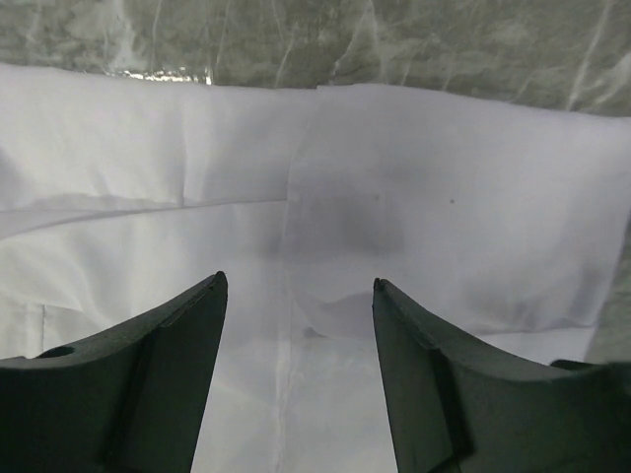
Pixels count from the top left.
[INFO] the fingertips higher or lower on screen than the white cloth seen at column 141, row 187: lower
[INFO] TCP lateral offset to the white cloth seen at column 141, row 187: 7.9 cm left
